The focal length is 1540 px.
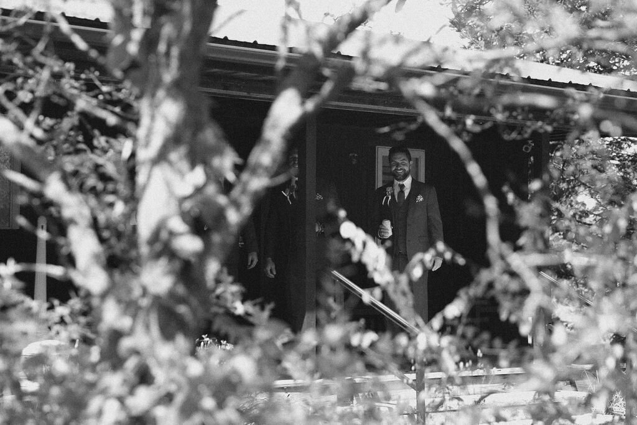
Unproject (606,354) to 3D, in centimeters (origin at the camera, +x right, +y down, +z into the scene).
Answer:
(111, 55, 591)

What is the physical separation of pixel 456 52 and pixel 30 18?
4.20 m

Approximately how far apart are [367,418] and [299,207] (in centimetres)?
684

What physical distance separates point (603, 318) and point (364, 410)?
1.79 metres

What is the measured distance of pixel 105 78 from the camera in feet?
28.8

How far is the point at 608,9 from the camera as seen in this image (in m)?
25.0

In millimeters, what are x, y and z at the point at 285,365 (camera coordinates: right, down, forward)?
(-125, 574, 5770)

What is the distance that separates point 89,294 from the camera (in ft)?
19.6

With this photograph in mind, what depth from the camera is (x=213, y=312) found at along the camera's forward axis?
5.55 metres

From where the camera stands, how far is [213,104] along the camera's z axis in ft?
14.2

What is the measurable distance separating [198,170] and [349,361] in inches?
49.2

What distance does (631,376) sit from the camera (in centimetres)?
680

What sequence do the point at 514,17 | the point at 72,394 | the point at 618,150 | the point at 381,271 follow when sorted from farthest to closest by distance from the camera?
1. the point at 618,150
2. the point at 514,17
3. the point at 381,271
4. the point at 72,394

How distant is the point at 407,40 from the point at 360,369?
337cm

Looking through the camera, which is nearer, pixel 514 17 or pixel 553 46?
pixel 553 46

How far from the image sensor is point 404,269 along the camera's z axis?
14.9m

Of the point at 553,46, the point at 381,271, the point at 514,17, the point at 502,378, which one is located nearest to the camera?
the point at 553,46

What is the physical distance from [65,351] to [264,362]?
1.66m

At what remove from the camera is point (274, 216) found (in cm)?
1499

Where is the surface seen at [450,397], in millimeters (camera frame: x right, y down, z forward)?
(620, 869, 7219)

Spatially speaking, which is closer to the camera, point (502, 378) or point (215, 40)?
point (215, 40)

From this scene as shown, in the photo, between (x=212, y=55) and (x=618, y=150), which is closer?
(x=212, y=55)

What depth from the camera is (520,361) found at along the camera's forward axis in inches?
262
